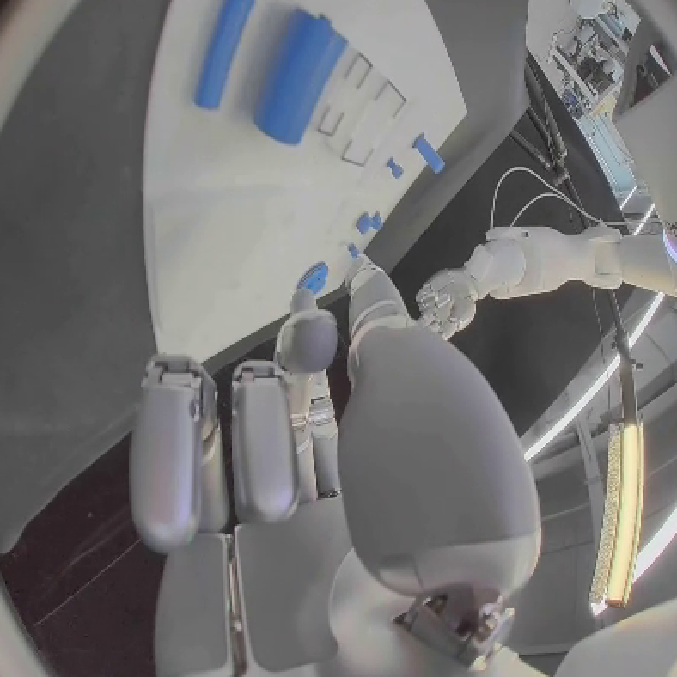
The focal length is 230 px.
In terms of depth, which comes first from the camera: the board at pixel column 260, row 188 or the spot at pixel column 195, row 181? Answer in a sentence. Between the spot at pixel column 195, row 181 and the board at pixel column 260, row 188, the nearer to the camera turns out to be the spot at pixel column 195, row 181.
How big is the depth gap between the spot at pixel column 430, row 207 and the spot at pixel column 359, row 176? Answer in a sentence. The depth of the spot at pixel column 430, row 207 minus the depth of the spot at pixel column 359, row 176 comes out to 12.4 inches.
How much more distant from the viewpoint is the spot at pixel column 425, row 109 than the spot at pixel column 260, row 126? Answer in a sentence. In this image, the spot at pixel column 425, row 109 is behind the spot at pixel column 260, row 126 by roughly 3.8 inches.
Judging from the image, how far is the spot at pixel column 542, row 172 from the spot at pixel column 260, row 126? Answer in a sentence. Measured in 3D, the distance from the spot at pixel column 542, row 172 to the spot at pixel column 260, row 126 is 32.4 inches.
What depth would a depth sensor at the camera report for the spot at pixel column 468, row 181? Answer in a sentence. From the lens, the spot at pixel column 468, row 181 is about 23.6 inches away.
